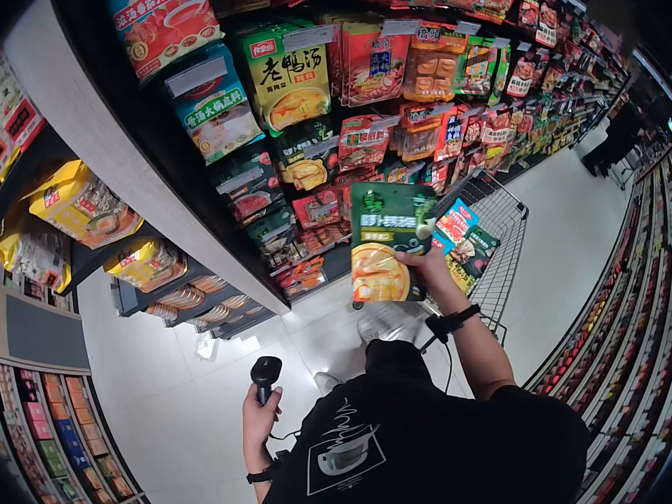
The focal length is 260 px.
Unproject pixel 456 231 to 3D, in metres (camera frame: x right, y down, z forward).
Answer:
(0.617, -0.108, 1.223)

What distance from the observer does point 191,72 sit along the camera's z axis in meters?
0.28

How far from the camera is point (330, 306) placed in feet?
5.12

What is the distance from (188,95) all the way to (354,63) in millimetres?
372

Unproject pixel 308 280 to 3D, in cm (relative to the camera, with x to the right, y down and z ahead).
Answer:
(-15.7, 16.3, 148.5)

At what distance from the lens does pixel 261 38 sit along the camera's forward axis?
39.1 cm

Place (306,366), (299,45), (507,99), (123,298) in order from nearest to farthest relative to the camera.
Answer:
(299,45)
(123,298)
(507,99)
(306,366)

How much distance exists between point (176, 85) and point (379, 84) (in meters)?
0.49

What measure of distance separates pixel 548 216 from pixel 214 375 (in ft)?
9.82

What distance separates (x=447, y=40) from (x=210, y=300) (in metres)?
1.24

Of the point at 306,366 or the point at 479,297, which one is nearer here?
the point at 479,297

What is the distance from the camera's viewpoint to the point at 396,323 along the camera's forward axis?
5.265 feet

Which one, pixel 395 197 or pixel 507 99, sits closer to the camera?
pixel 395 197

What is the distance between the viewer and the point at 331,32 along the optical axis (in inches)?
12.95

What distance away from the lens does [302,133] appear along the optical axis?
26.60 inches

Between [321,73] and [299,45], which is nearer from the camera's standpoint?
[299,45]

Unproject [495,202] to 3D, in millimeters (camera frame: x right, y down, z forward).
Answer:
(853, -266, 1170)

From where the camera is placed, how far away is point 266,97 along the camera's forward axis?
0.50 m

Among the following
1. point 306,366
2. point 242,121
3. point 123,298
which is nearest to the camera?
point 242,121

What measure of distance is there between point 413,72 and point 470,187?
32.57 inches

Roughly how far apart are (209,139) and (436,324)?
63.8 centimetres

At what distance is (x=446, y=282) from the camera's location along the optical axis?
19.19 inches

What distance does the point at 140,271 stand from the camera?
20.86 inches
